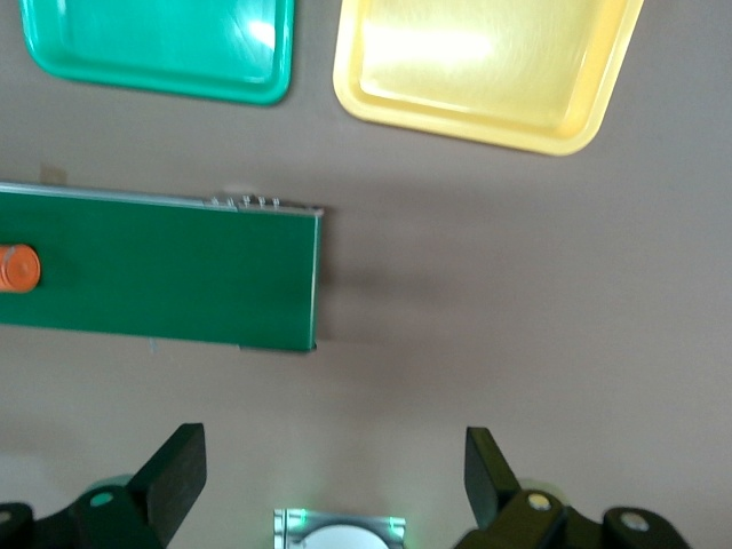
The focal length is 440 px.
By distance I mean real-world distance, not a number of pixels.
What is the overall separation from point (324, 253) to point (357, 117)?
0.507 ft

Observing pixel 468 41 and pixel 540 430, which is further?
pixel 540 430

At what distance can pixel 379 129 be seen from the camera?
46.1 centimetres

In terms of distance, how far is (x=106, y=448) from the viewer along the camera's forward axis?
2.035 feet

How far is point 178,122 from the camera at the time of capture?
46.4 centimetres

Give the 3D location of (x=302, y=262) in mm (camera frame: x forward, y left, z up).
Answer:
(447, 67, 14)

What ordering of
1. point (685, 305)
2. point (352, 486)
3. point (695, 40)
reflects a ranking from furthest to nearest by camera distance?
1. point (352, 486)
2. point (685, 305)
3. point (695, 40)

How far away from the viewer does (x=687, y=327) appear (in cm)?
53.3

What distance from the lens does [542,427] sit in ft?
1.933

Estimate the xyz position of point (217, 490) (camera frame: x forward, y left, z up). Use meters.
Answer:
(0.642, 0.221, -0.313)

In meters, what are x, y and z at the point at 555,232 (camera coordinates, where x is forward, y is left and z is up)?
(0.496, -0.209, 0.049)

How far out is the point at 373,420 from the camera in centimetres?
59.1

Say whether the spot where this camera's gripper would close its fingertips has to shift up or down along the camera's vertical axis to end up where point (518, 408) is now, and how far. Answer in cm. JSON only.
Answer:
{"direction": "down", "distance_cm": 11.5}

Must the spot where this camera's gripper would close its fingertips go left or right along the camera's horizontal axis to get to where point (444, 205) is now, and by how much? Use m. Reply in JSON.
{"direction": "right", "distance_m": 0.094}

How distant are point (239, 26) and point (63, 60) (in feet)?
0.584

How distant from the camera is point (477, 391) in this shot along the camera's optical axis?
57.2cm

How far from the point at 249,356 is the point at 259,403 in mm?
71

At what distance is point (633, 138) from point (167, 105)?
1.598 feet

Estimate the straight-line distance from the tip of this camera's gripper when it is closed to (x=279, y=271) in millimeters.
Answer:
304

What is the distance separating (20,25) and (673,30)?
638 mm

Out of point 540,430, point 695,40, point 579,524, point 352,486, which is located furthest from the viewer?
point 352,486

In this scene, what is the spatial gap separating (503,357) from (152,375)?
0.453m

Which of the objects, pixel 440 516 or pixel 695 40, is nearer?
pixel 695 40

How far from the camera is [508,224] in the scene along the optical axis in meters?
0.494

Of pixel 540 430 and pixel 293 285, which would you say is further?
pixel 540 430

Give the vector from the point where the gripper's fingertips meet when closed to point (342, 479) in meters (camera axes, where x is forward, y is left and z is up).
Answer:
(0.465, 0.027, -0.231)

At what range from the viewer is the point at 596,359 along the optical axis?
21.71 inches
